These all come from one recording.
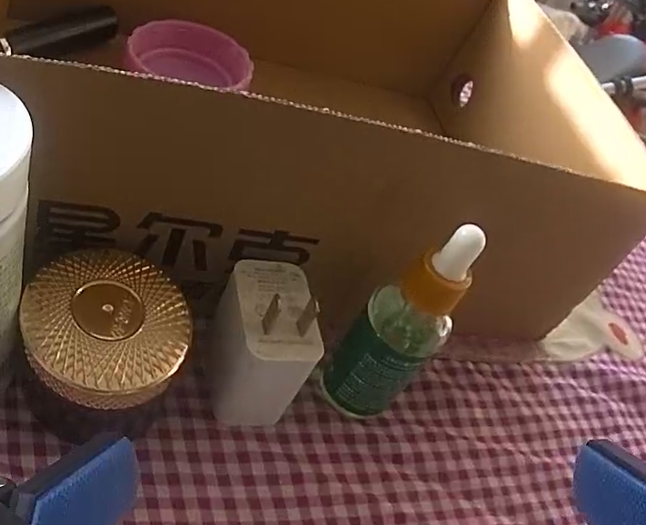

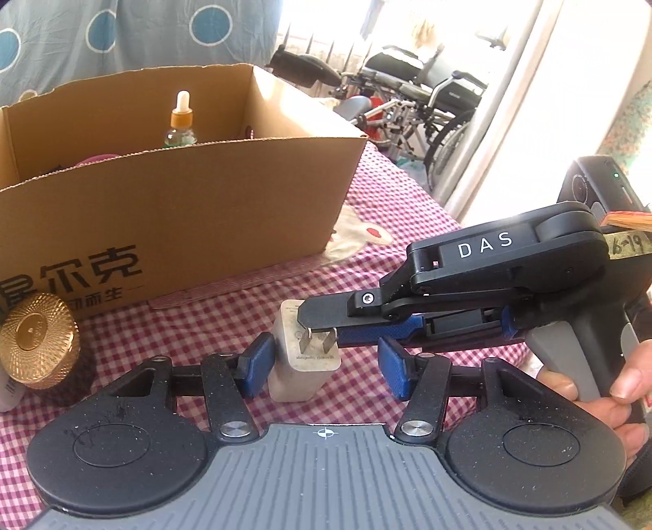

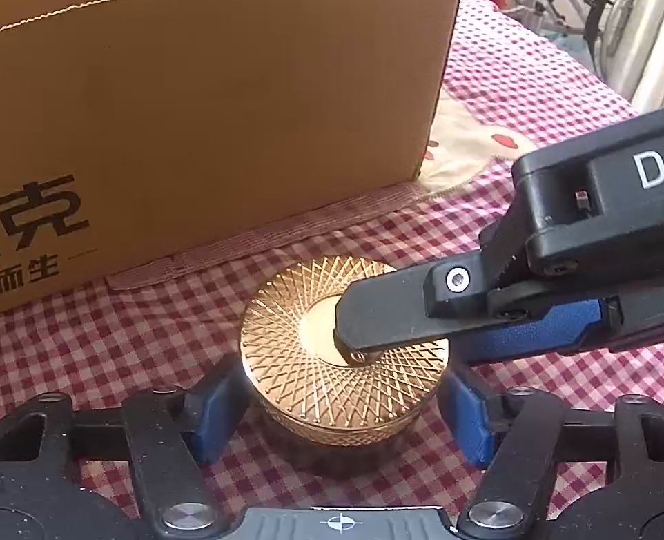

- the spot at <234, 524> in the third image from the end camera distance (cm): 21.6
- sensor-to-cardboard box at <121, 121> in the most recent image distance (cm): 14.5
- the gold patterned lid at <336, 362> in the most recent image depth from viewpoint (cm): 12.3
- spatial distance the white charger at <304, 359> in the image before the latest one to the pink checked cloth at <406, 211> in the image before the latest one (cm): 27.0
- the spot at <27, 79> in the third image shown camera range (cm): 11.9
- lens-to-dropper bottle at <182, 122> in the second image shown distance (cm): 22.3
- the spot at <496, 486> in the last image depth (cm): 7.0
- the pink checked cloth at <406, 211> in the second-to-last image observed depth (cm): 35.1
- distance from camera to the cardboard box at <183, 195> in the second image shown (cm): 14.1
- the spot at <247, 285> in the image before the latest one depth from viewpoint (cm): 21.1
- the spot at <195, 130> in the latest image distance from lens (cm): 16.2
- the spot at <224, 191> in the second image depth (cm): 15.4
